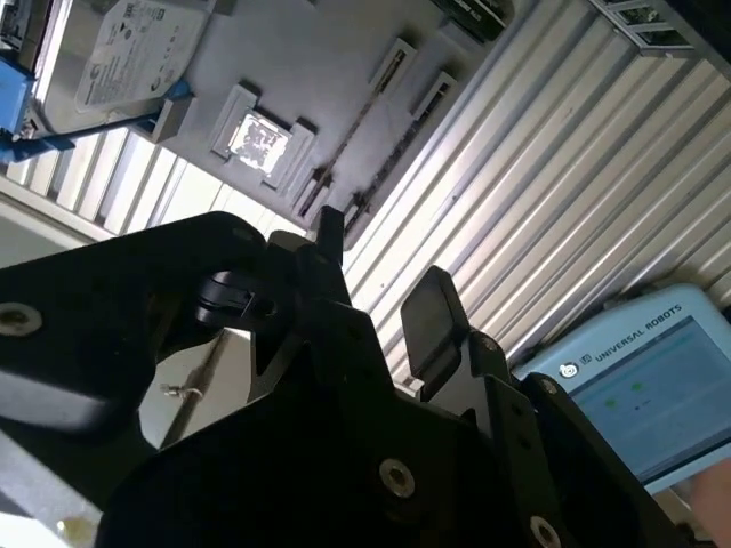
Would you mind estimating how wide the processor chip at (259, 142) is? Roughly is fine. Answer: 0.04 metres.
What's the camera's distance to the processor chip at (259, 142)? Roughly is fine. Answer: 0.33 metres.
